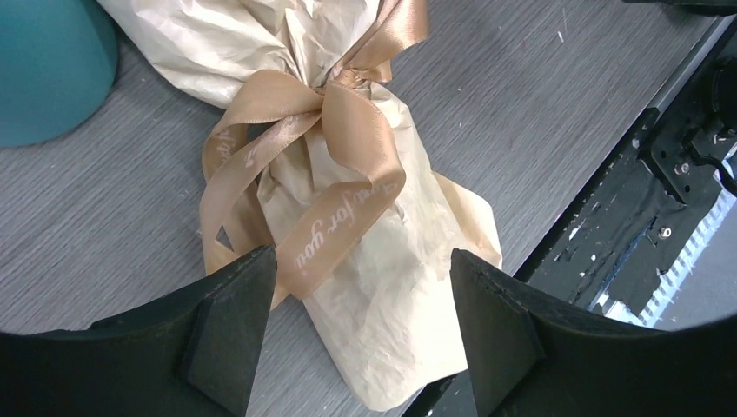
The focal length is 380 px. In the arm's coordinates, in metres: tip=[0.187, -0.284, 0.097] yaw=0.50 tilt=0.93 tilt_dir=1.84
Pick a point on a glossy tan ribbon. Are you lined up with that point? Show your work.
Glossy tan ribbon: at (275, 99)
Spot straight below the gripper: (351, 252)
Error right in the image: about -0.032 m
Error up in the image: about 0.065 m
Image right, in the arm's axes = (cos(yaw), sin(yaw)) = (cos(0.50), sin(0.50)) = (0.878, 0.479)
Image up, in the arm's axes = (-sin(yaw), cos(yaw)) = (-0.479, 0.878)
Move = error right * image right + error up * image up = -0.032 * (0.878, 0.479) + 0.065 * (-0.479, 0.878) = (-0.059, 0.042) m
Target = tip + move = (0.187, -0.284) + (-0.059, 0.042) = (0.128, -0.242) m
Distance to move = sqrt((-0.059)^2 + 0.042^2) = 0.072 m
Lined up (within 0.02 m)? 0.072 >= 0.02, so no
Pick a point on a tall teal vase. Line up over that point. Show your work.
Tall teal vase: at (57, 32)
Spot straight below the gripper: (351, 252)
Error right in the image: about -0.108 m
Error up in the image: about 0.081 m
Image right, in the arm's axes = (cos(yaw), sin(yaw)) = (cos(0.50), sin(0.50)) = (0.878, 0.479)
Image up, in the arm's axes = (-sin(yaw), cos(yaw)) = (-0.479, 0.878)
Move = error right * image right + error up * image up = -0.108 * (0.878, 0.479) + 0.081 * (-0.479, 0.878) = (-0.134, 0.019) m
Target = tip + move = (0.187, -0.284) + (-0.134, 0.019) = (0.053, -0.265) m
Distance to move = sqrt((-0.134)^2 + 0.019^2) = 0.135 m
Lined up already (within 0.02 m)? 0.135 >= 0.02, so no
